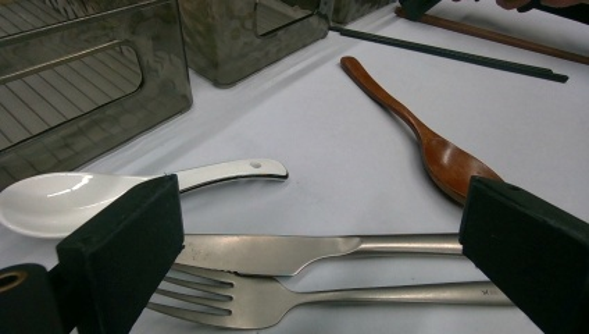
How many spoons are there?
There are two spoons.

What's the camera depth reading for the spot at 289,234? No need to be exact.
about 0.16 m

How far off is the spot at 566,273 from whoever took this picture? No need to be exact.
about 0.06 m

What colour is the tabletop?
White

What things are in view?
There are spoons, a knife, a fork, chopsticks and see-through bins on a table.

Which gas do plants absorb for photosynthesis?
Carbon dioxide

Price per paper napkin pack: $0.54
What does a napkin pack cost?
A napkin pack costs $0.54.

Compute the depth of the spot at 225,220 in camera coordinates. No need to be exact.
about 0.16 m

How do the spot at 160,89 and the steel knife @ 278,252 compare, which is closer to the camera?
the steel knife @ 278,252

